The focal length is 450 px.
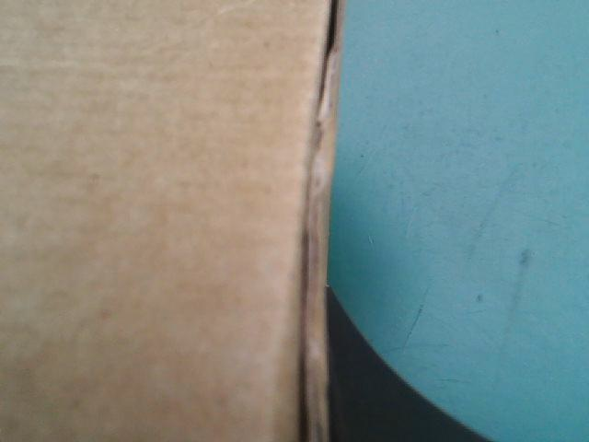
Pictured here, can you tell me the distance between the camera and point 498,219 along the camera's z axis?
28.8 centimetres

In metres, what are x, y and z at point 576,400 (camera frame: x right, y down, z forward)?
(0.171, 0.121, 0.277)

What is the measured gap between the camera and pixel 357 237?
0.984 feet

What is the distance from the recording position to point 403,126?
299 mm

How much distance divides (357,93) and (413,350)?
6.73 inches

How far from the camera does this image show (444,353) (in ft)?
0.948

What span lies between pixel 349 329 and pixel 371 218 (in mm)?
208

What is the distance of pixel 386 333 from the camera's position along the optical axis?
295 mm

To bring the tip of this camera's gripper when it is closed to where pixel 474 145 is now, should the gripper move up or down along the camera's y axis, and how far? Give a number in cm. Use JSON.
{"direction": "up", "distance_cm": 6.6}

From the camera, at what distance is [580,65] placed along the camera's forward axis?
286 mm

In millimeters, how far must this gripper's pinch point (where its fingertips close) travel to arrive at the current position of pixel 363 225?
183

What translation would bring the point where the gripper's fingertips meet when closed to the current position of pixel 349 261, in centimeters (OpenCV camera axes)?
(3.6, 0.9, 17.8)

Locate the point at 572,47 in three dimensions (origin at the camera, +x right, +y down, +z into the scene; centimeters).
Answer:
(17.5, -9.5, 28.7)

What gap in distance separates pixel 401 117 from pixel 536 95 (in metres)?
0.083

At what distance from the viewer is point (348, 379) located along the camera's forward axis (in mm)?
77

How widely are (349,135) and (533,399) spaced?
0.653ft

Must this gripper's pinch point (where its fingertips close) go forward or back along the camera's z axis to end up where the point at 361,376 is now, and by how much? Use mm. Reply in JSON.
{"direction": "back", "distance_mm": 44}

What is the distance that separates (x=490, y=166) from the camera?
0.951 feet

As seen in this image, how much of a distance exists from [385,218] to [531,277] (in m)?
0.095

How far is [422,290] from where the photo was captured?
293 mm

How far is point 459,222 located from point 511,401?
0.373 ft

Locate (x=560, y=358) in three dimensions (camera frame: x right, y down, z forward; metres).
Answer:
(0.162, 0.097, 0.279)
